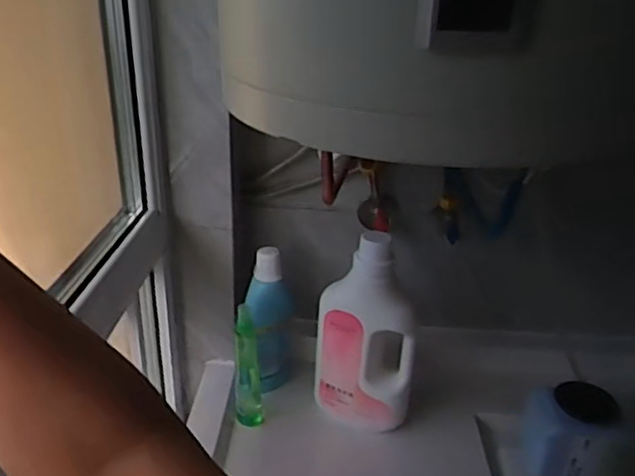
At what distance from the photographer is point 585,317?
1.054 m

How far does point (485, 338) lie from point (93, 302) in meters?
0.629

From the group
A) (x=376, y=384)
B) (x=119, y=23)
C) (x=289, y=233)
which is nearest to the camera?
(x=119, y=23)

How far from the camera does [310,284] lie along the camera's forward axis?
3.554 feet

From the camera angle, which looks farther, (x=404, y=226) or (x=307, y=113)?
(x=404, y=226)

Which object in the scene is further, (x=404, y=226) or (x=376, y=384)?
(x=404, y=226)

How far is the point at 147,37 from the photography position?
81.6cm

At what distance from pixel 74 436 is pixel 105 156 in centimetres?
62.0

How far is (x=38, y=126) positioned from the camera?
883 mm

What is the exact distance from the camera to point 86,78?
0.827m

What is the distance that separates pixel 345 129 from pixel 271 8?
5.45 inches

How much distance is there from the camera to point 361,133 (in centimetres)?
50.7

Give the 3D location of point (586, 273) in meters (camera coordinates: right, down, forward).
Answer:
(0.459, 0.061, 1.029)

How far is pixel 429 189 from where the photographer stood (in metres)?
0.978

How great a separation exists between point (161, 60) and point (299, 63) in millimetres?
377

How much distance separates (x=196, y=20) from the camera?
0.822m

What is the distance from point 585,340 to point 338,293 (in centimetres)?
43.2

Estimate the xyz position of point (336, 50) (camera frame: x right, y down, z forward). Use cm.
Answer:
(1.6, -15.9, 51.3)

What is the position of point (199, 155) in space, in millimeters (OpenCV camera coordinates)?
(-176, -124, 898)

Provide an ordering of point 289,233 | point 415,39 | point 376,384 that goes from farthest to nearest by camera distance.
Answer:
point 289,233 > point 376,384 > point 415,39

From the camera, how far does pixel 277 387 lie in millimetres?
1030

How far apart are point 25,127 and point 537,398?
865 mm
